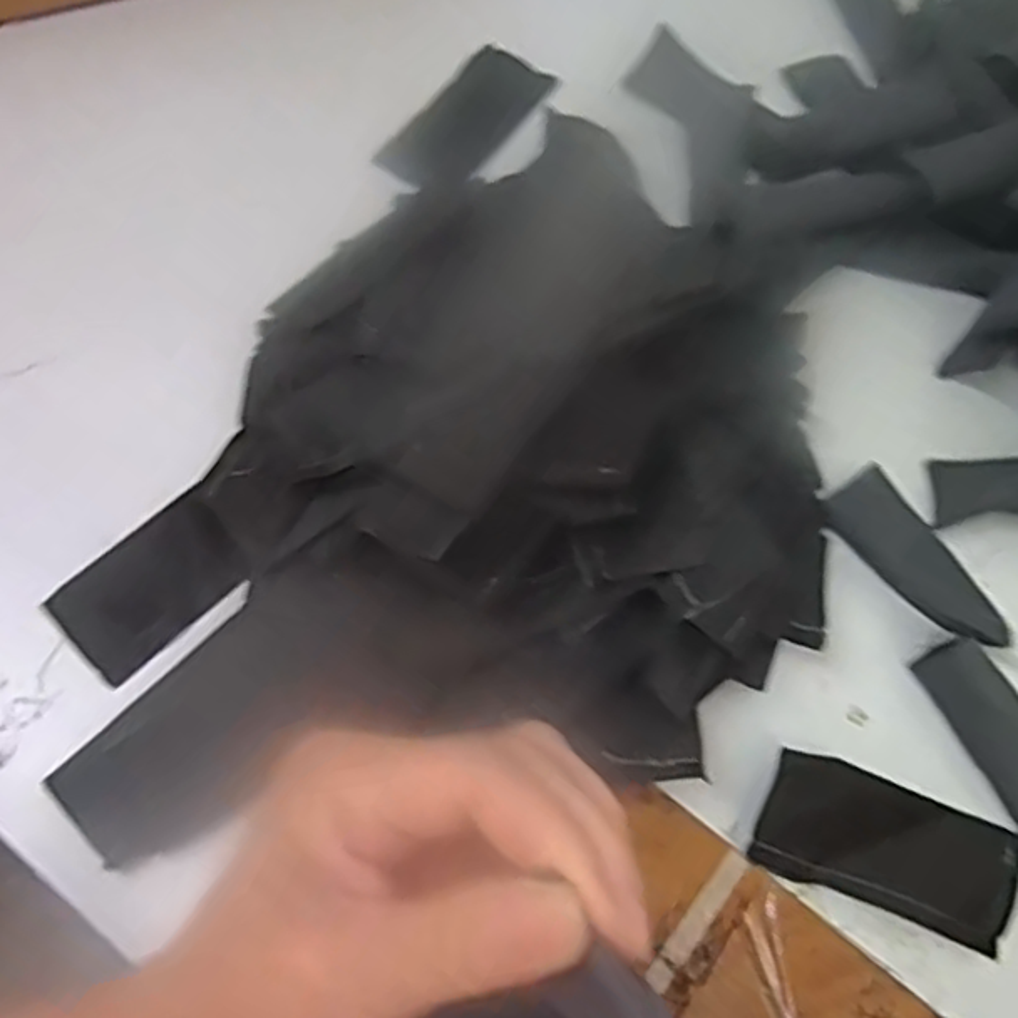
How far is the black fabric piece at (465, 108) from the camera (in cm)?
58.3
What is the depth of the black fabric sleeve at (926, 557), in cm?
46.6
